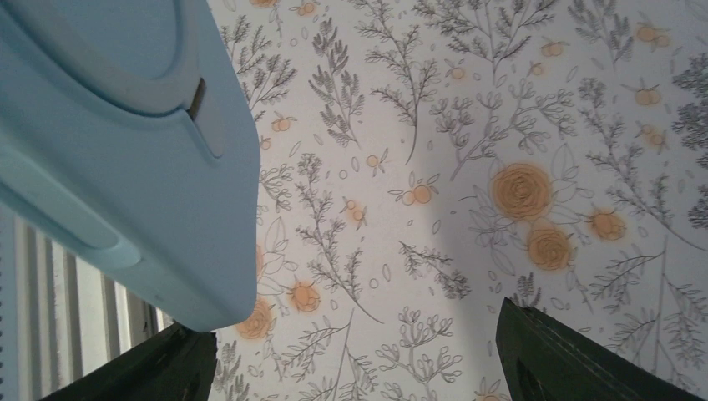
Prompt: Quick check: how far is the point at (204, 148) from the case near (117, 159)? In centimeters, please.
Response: 3.2 centimeters

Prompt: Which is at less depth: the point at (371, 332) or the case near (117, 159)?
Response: the case near (117, 159)

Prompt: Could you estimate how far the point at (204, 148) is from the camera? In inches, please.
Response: 3.4 inches

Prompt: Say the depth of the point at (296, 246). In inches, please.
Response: 10.0 inches

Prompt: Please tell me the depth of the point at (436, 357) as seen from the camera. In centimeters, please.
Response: 22.8 centimeters

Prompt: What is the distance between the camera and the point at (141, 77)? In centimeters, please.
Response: 6.5 centimeters

